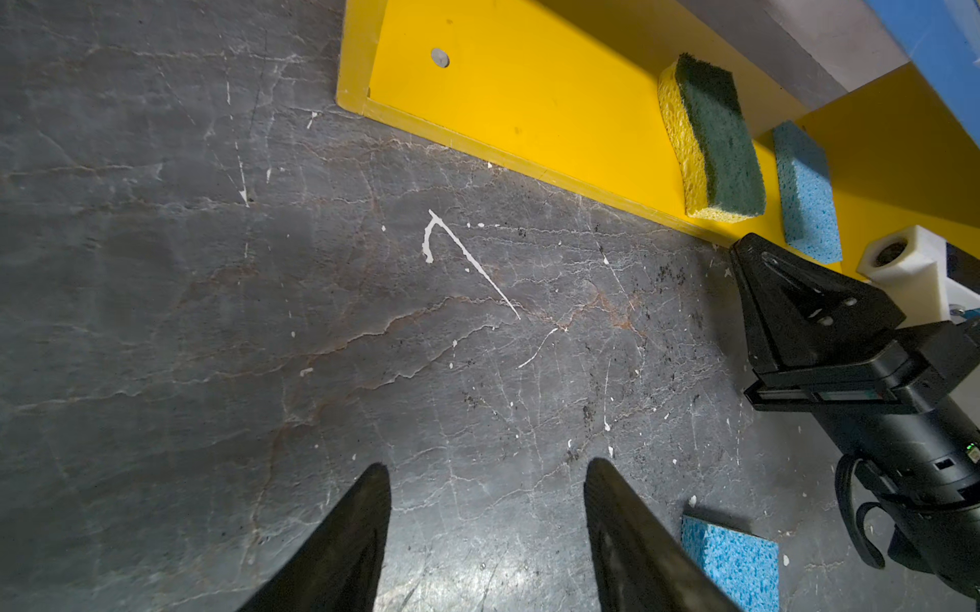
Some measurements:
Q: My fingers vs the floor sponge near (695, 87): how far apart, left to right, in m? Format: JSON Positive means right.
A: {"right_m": 0.147}
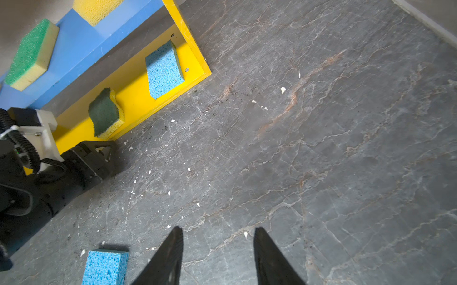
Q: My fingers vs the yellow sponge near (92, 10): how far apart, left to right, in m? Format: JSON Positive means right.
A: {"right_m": -0.181}
